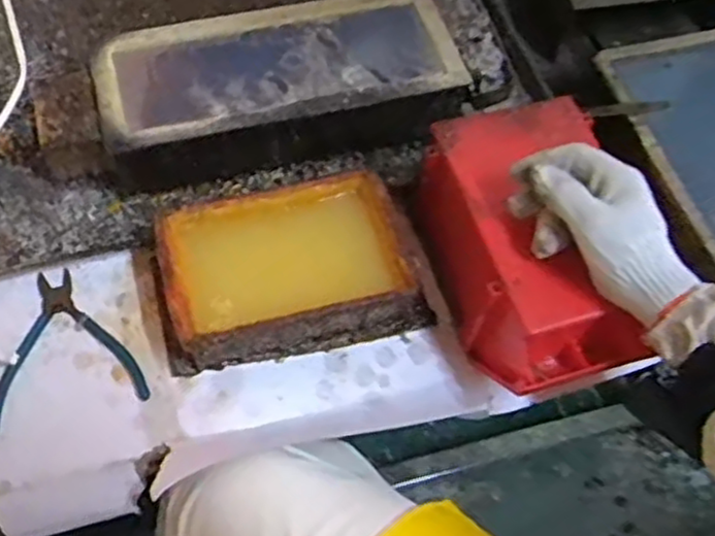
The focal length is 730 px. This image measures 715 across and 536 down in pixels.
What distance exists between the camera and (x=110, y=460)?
0.580 metres

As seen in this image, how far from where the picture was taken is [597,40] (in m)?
0.925

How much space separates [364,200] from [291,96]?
0.406ft

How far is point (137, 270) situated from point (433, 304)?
10.79 inches

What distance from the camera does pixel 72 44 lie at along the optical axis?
31.82 inches

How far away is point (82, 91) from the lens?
2.214ft

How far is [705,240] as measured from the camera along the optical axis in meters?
0.669

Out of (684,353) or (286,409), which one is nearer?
(684,353)

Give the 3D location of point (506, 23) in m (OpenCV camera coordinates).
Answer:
(0.170, -0.281, 0.846)

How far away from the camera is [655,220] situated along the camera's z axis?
0.526 meters

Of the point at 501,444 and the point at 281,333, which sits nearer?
the point at 281,333

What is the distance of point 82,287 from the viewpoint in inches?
26.12

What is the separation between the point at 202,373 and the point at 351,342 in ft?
0.432

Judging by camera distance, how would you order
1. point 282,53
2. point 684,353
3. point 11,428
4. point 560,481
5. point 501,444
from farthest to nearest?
point 560,481, point 501,444, point 282,53, point 11,428, point 684,353

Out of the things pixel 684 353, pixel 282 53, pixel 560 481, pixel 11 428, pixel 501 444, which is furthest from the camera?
pixel 560 481

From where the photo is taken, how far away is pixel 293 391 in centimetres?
62.3

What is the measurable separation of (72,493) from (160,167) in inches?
11.44

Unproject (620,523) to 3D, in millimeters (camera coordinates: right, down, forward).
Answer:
(508, 493, 1432)

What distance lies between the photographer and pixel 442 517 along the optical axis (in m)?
0.571

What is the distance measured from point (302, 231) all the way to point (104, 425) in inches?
10.98

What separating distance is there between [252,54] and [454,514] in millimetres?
458

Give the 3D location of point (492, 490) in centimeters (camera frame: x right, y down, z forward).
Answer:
(26.8, 44.1, 146.2)

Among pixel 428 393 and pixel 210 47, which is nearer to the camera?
pixel 428 393
